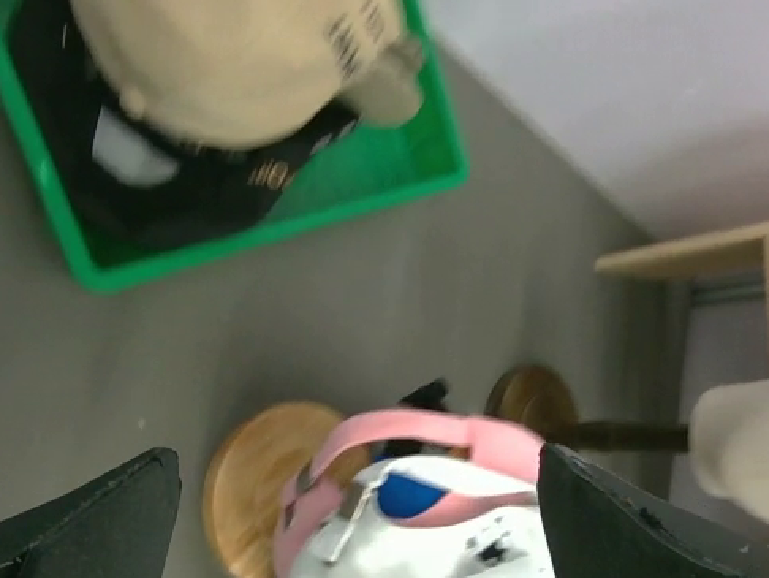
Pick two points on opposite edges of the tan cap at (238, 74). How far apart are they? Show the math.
Physical size ≈ 20.6 cm
Edge pixels: (103, 74), (416, 74)
Size in pixels = 416 − 103 = 313 px
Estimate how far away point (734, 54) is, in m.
0.588
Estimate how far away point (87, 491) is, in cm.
11.3
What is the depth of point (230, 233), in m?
0.392
